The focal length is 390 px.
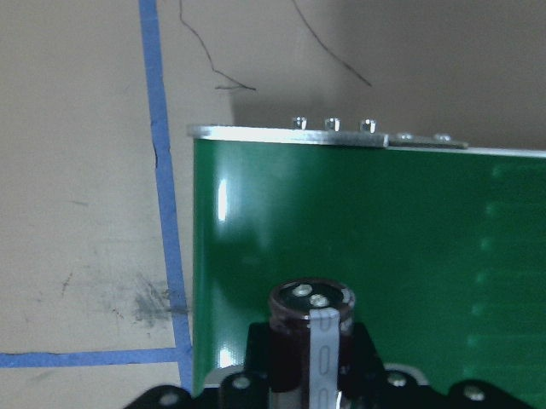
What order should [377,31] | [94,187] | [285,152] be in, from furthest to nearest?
[94,187] > [377,31] > [285,152]

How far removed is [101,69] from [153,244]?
4.20 inches

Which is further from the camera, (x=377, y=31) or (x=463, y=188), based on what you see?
(x=377, y=31)

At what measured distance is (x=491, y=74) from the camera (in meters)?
0.22

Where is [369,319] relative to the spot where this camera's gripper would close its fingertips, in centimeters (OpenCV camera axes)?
(3.0, -0.6, 1.8)

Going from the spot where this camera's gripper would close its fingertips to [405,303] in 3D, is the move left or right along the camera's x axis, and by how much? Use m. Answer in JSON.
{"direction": "right", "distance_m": 0.046}

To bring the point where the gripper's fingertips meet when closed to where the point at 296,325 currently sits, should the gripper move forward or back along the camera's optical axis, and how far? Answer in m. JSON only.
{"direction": "back", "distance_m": 0.025}

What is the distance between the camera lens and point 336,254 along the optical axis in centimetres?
17.2

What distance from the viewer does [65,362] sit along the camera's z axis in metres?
0.26

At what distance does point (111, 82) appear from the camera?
8.88 inches

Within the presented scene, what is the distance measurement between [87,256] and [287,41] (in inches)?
6.97

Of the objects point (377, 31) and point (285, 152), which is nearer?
point (285, 152)

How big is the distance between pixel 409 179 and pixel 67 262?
20.9 centimetres

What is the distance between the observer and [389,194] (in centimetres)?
16.7

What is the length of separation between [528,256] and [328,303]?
0.329 feet

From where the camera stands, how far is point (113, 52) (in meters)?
0.22

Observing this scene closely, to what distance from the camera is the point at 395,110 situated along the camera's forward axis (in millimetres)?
225

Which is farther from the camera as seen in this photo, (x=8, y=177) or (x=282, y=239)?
(x=8, y=177)

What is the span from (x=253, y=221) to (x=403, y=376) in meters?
0.08

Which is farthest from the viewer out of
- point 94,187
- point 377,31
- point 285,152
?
point 94,187

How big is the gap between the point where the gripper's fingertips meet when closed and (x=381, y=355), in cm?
4.4

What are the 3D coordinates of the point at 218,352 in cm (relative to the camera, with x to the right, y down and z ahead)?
(-2.6, 6.8, 18.0)

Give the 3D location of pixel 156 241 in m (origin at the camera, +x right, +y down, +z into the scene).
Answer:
(-0.074, 0.023, 0.243)

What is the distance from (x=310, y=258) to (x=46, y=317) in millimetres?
191

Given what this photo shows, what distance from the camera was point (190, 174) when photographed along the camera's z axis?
0.771 ft

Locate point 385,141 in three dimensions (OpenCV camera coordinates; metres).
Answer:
(0.043, -0.025, 0.157)

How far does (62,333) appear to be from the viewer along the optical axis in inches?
10.12
